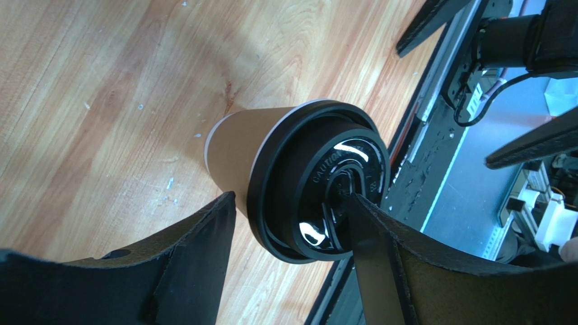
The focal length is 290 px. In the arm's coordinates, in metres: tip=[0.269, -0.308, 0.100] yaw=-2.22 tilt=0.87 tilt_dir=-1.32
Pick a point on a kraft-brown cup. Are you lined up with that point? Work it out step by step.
Kraft-brown cup: at (241, 145)
Where the gripper would land if lowered vertically: (291, 202)
Offset right in the picture ≈ -0.014 m
Offset up in the picture ≈ 0.027 m
Picture right, in the arm's axes = (cos(yaw), sin(yaw)) = (cos(-2.22), sin(-2.22)) = (-0.605, -0.797)
Picture up, in the arm's axes = (-sin(yaw), cos(yaw)) = (0.797, -0.605)
Move = offset right × picture right + offset up × picture up = -0.014 × (-0.605, -0.797) + 0.027 × (0.797, -0.605) = (0.030, -0.005) m
Target = tip + move = (0.269, -0.308) + (0.030, -0.005) = (0.299, -0.313) m
Distance to move = √(0.030² + (-0.005)²) = 0.030 m
Lined up (within 0.02 m)? 0.030 ≥ 0.02, so no
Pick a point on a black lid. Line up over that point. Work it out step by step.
Black lid: at (319, 192)
Where the gripper would land if lowered vertically: (291, 202)
Offset right in the picture ≈ 0.003 m
Offset up in the picture ≈ 0.010 m
Picture right, in the arm's axes = (cos(yaw), sin(yaw)) = (cos(-2.22), sin(-2.22)) = (-0.605, -0.797)
Picture up, in the arm's axes = (-sin(yaw), cos(yaw)) = (0.797, -0.605)
Move = offset right × picture right + offset up × picture up = 0.003 × (-0.605, -0.797) + 0.010 × (0.797, -0.605) = (0.006, -0.008) m
Target = tip + move = (0.269, -0.308) + (0.006, -0.008) = (0.275, -0.316) m
Distance to move = √(0.006² + (-0.008)²) = 0.010 m
Lined up before the move (within 0.02 m)? 0.010 < 0.02, so yes
